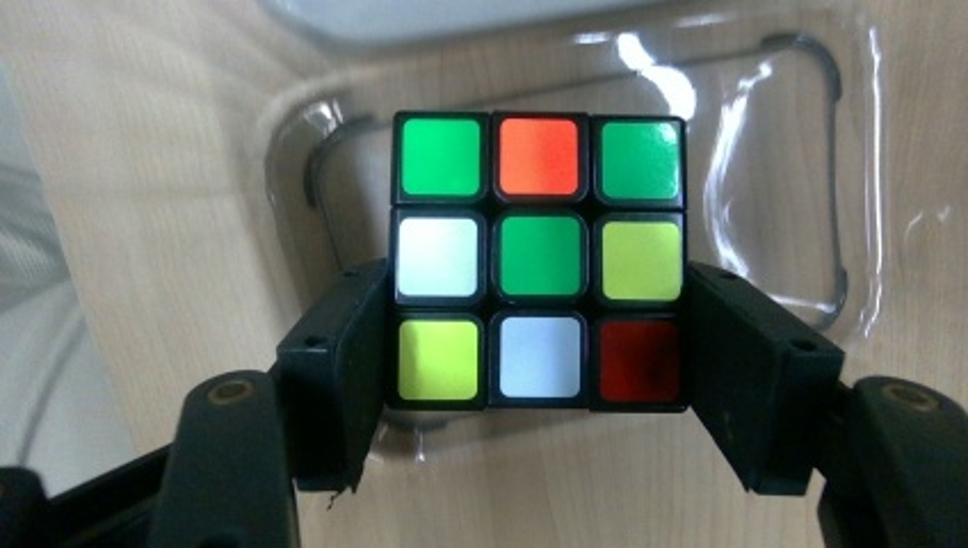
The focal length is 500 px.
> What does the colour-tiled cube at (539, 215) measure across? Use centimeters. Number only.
5.2
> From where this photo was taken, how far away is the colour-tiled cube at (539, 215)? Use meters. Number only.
0.087
